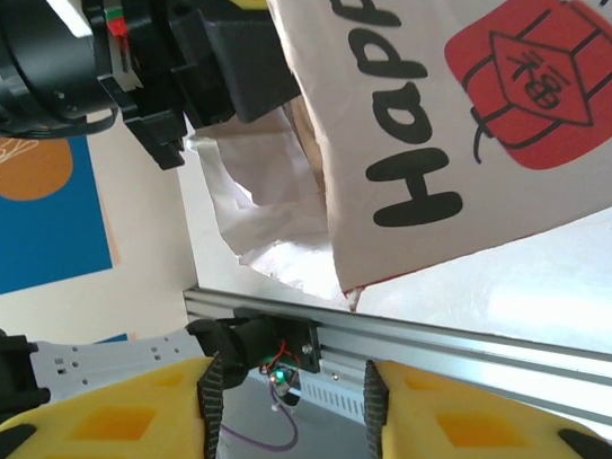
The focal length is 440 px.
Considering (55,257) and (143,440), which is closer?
(143,440)

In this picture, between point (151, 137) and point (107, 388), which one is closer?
point (107, 388)

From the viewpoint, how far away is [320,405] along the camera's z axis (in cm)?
59.3

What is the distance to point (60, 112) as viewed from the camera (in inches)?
6.64

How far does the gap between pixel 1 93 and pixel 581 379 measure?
0.391m

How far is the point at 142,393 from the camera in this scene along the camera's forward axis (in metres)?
0.073

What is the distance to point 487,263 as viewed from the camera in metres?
0.368

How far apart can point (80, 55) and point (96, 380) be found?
0.342 metres

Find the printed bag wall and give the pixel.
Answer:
(493, 94)

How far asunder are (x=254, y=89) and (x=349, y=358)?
42.2cm

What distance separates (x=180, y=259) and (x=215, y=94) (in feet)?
2.471

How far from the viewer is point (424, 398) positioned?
7.3cm

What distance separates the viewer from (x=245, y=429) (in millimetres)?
794

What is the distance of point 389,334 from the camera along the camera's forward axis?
47.1 cm

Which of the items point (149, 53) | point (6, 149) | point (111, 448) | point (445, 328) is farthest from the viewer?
point (6, 149)

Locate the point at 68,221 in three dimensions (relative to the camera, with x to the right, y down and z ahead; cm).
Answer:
(-41.8, -1.4, 75.7)

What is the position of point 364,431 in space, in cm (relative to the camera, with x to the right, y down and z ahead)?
(6.9, 23.9, 53.1)

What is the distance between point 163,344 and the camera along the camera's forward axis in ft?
1.622
